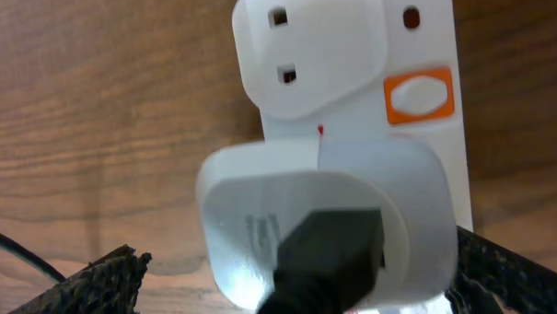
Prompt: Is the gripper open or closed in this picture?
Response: The gripper looks open, with its dark fingers spread apart at the left and right edges.

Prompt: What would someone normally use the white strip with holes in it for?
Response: Plugging in electrical devices

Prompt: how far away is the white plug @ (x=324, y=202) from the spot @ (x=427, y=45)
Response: 2.3 inches

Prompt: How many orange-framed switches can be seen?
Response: One

